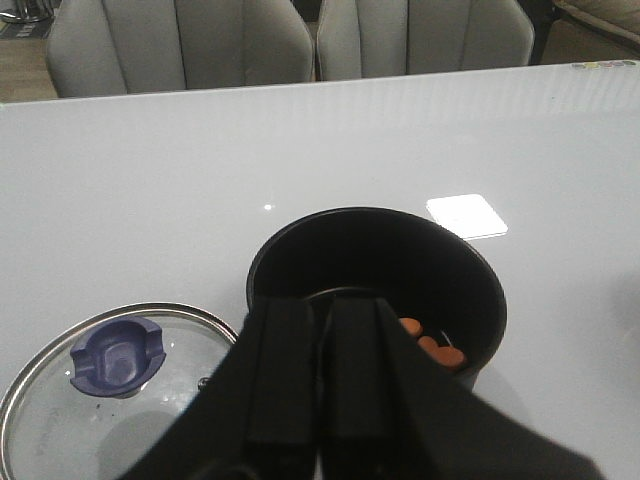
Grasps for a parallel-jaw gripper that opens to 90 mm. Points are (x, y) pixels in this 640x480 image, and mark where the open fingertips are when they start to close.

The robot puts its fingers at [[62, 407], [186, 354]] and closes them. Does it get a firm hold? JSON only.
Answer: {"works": true}

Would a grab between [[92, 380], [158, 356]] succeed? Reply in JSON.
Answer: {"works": false, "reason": "too_narrow"}

